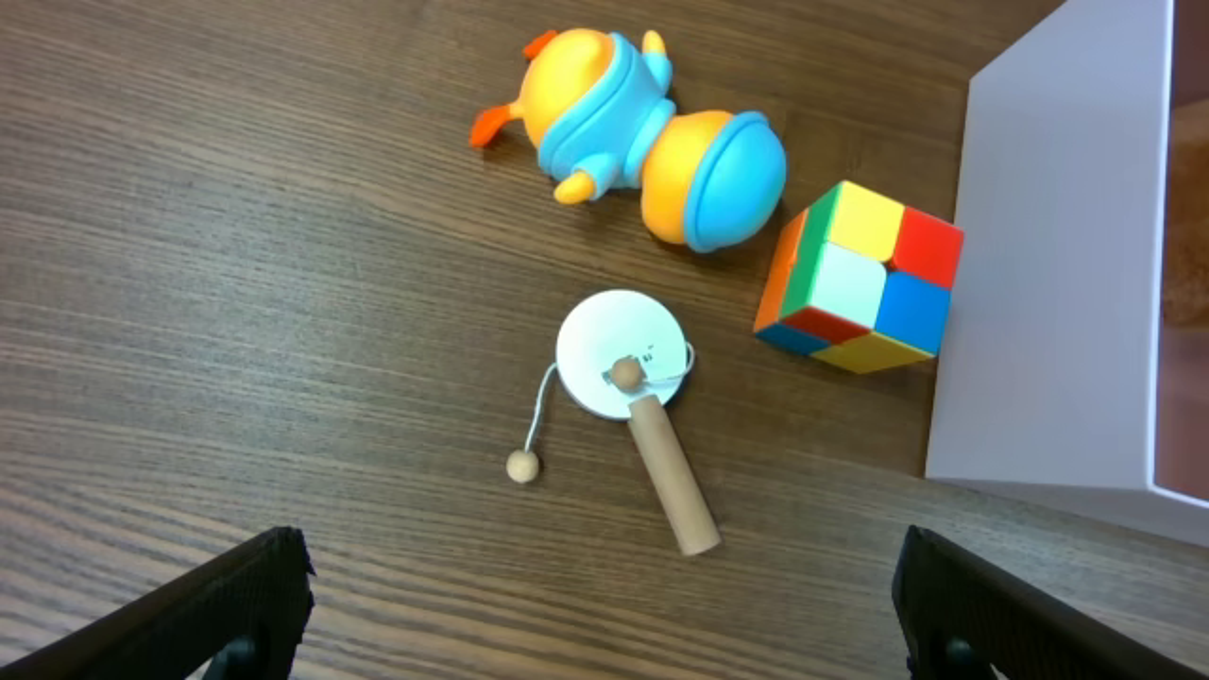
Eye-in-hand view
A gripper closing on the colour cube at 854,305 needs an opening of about 65 millimeters.
